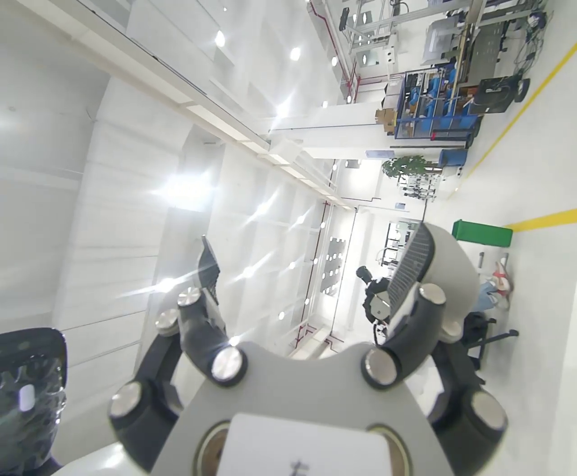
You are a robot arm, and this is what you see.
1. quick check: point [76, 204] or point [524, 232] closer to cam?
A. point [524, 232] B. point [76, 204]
A.
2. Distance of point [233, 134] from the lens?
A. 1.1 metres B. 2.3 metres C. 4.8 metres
C.
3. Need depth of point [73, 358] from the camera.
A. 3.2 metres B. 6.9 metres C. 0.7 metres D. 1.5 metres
A.
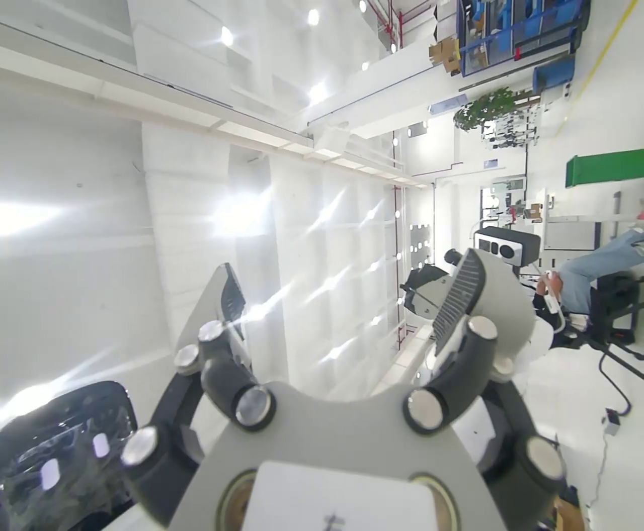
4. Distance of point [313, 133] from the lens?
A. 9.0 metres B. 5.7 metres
B.
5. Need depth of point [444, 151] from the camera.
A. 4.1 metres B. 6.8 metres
B.
